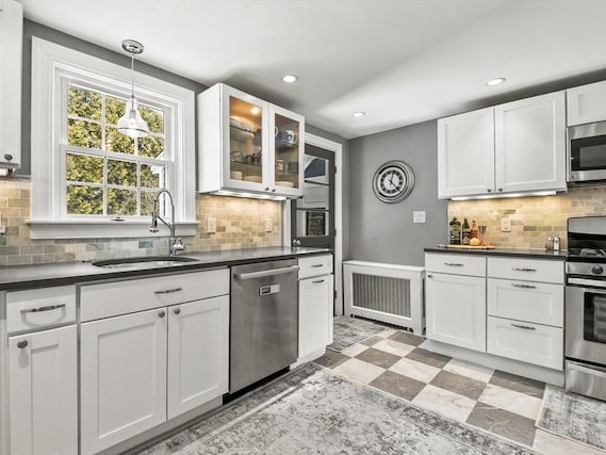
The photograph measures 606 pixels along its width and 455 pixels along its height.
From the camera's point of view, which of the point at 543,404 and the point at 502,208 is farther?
the point at 502,208

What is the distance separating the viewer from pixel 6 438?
1.22m

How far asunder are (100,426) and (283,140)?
96.1 inches

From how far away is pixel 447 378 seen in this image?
8.21 ft

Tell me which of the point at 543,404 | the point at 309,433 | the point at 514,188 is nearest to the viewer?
the point at 309,433

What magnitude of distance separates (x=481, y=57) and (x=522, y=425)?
242cm

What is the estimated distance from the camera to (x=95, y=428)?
1439 millimetres

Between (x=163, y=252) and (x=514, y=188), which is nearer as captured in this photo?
(x=163, y=252)

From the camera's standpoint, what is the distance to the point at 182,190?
2.46 meters

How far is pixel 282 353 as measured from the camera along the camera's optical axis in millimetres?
2379

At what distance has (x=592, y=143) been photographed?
8.19 feet

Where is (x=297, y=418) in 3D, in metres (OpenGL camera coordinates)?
(-0.04, -1.19, -1.95)

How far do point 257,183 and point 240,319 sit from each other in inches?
44.9

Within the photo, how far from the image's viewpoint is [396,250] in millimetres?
3968

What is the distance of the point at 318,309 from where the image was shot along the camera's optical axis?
2736 mm

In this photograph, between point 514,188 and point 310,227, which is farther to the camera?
point 310,227

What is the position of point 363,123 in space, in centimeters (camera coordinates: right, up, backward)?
(71, 123, -373)

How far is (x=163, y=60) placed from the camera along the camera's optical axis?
7.28 ft

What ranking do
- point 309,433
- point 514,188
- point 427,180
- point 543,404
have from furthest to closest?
point 427,180, point 514,188, point 543,404, point 309,433

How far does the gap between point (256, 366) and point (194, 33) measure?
2.22 m

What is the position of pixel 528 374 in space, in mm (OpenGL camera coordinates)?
(1769, -1155, -2529)

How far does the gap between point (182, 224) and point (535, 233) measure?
315cm

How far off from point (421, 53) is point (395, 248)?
232 cm
